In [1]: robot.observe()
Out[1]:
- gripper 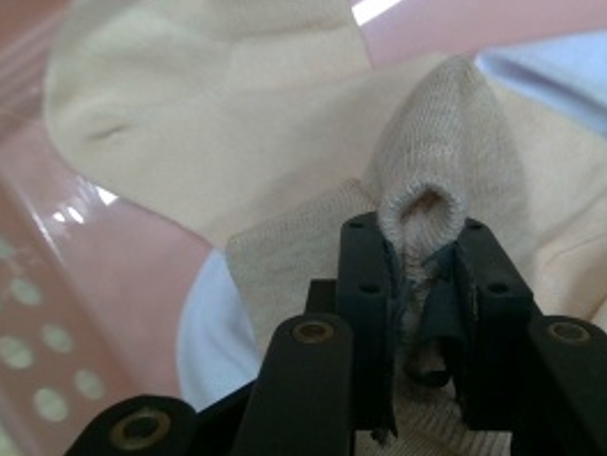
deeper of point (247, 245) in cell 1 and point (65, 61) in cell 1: Point (65, 61) in cell 1
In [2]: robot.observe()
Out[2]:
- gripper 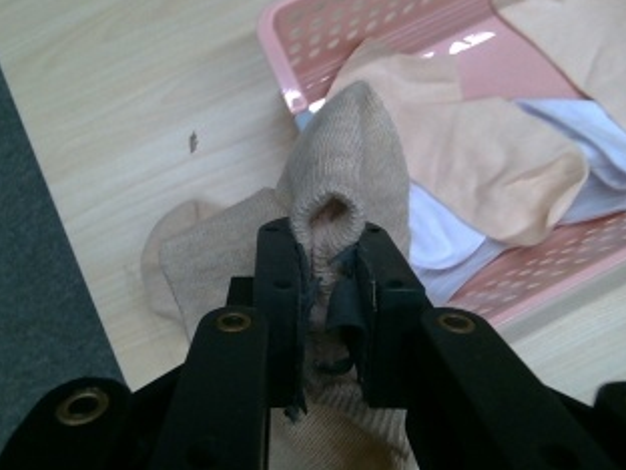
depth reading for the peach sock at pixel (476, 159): 11.9 inches
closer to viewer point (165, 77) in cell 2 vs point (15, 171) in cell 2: Point (165, 77) in cell 2
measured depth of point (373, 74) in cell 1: 5.6 inches
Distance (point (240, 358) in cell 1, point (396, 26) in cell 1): 4.4 inches
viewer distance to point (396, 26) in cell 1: 6.1 inches
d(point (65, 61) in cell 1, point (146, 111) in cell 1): 1.0 inches
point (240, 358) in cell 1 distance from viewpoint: 5.8 inches
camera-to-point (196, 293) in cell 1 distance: 6.0 inches
